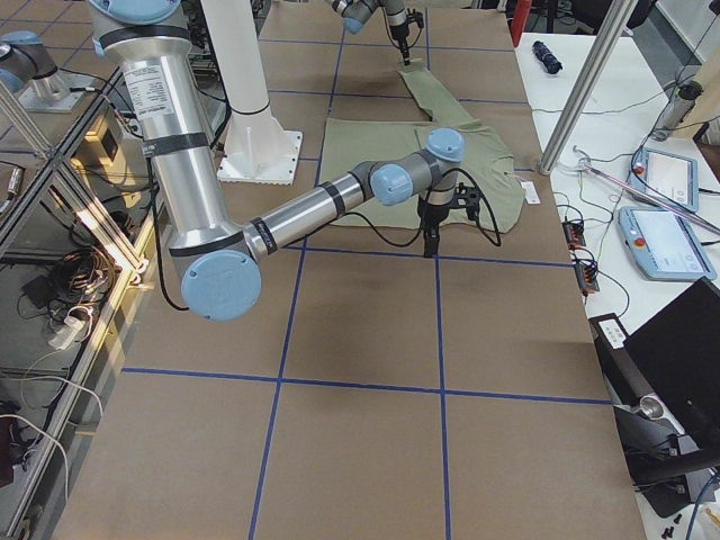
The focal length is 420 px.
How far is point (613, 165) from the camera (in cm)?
162.0
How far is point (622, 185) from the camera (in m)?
1.54
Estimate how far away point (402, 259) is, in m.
1.23
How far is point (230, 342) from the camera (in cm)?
107.4
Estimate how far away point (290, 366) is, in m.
1.04
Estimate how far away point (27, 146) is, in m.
1.51
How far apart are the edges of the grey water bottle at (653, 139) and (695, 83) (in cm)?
22.7
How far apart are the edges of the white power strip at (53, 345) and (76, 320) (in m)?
0.16
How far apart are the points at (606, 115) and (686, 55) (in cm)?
247.5
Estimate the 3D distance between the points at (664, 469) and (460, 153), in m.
0.82
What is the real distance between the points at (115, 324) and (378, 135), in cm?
154.4
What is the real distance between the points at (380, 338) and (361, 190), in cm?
40.7
